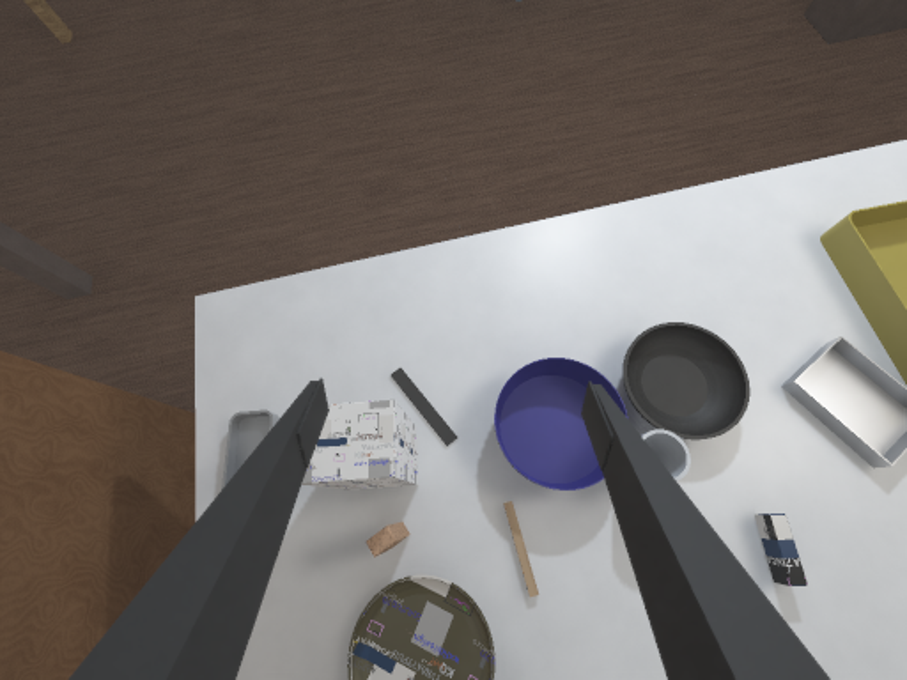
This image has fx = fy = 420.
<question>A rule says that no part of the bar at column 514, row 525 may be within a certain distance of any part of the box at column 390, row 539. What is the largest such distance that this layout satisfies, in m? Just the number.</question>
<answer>0.102</answer>
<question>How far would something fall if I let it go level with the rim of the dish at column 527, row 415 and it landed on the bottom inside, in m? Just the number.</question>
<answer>0.040</answer>
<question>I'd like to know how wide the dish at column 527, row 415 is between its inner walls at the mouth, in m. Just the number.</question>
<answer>0.132</answer>
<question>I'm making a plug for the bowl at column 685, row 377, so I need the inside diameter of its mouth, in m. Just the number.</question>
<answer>0.122</answer>
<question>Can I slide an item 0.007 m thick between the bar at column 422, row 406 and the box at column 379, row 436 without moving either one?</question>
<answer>Yes</answer>
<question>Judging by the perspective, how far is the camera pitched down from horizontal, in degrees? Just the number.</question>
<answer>69</answer>
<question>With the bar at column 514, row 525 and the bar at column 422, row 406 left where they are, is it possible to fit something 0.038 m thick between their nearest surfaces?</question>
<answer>Yes</answer>
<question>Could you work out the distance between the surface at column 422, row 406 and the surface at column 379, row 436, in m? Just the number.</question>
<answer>0.149</answer>
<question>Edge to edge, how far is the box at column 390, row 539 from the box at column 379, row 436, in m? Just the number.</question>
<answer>0.035</answer>
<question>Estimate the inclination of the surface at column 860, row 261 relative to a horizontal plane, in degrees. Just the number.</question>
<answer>90</answer>
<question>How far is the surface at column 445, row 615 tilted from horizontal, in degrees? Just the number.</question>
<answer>0</answer>
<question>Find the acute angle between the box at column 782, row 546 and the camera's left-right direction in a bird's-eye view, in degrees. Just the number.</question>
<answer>87</answer>
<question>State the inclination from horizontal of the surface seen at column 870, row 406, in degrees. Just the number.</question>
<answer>0</answer>
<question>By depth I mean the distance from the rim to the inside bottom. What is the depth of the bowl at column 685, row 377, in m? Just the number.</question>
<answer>0.028</answer>
